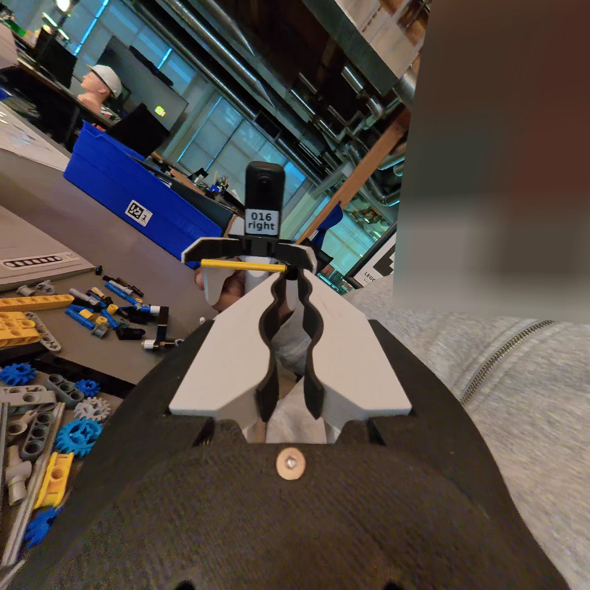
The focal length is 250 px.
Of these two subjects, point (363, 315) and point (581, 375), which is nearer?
point (363, 315)

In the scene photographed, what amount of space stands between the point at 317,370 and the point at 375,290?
310 mm

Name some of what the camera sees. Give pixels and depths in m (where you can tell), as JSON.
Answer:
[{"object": "small black connector", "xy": [290, 275]}, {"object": "yellow axle", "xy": [242, 265], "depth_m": 0.152}, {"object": "white hard hat", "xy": [111, 76], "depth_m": 2.209}, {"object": "blue bin", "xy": [134, 194], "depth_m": 0.448}, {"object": "long yellow beam", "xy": [35, 302], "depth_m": 0.180}]

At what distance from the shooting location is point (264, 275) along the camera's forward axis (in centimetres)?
25.0

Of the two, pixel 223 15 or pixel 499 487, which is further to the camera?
pixel 223 15

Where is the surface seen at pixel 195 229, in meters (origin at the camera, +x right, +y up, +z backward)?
(-0.190, 0.124, -0.471)

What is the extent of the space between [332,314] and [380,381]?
3.3cm

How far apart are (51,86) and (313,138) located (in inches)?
149.96

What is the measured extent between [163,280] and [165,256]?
0.111 meters

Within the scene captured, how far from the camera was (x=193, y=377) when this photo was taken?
0.072 m

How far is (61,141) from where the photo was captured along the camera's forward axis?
2.109 meters

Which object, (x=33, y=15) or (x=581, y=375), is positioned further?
(x=33, y=15)

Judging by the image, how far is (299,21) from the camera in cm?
306.9

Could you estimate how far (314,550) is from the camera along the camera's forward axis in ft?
0.131

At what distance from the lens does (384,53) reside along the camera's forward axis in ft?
7.004

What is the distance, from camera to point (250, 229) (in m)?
0.303

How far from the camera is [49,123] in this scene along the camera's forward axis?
79.43 inches

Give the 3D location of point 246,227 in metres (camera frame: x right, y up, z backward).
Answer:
(-0.059, 0.083, -0.302)
